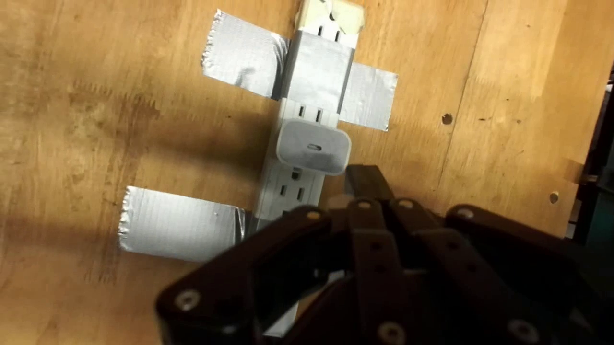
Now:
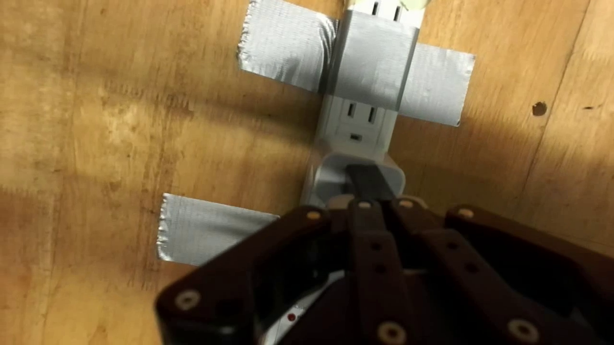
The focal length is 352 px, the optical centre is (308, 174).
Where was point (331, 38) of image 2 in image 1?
[283, 54]
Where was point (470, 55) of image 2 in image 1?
[394, 74]
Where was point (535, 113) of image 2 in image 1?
[444, 122]
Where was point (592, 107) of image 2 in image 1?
[484, 119]
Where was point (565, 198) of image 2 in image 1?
[470, 191]
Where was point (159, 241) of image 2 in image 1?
[120, 232]
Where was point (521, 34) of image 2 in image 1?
[431, 60]
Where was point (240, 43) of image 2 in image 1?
[204, 53]
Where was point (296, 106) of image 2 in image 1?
[253, 109]
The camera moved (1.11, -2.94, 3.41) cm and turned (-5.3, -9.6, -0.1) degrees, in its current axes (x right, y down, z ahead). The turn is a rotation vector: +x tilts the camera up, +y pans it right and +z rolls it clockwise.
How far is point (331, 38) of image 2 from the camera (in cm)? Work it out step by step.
Match in image 1: (283, 54)
Lens distortion: small
Corrected for the turn = (283, 54) rotated by (5.3, 9.6, 0.1) degrees = (343, 16)
Parallax in y = 16 − 38 = -22 px
Pixels from centre = 16 − 174 = -158 px
Depth = (focal length × move down − pixels from centre × move ahead) ÷ parallax = (352 × (-2.94) − (-158) × 3.41) ÷ (-22) = (-1034.88 − (-538.78)) ÷ (-22) = -496.1 ÷ (-22) = 22.6 cm
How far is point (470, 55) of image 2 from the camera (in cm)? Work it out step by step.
Match in image 1: (394, 74)
Lens distortion: small
Corrected for the turn = (394, 74) rotated by (5.3, 9.6, 0.1) degrees = (464, 31)
Parallax in y = 31 − 55 = -24 px
Pixels from centre = 31 − 174 = -143 px
Depth = (focal length × move down − pixels from centre × move ahead) ÷ parallax = (352 × (-2.94) − (-143) × 3.41) ÷ (-24) = (-1034.88 − (-487.63)) ÷ (-24) = -547.25 ÷ (-24) = 22.8 cm
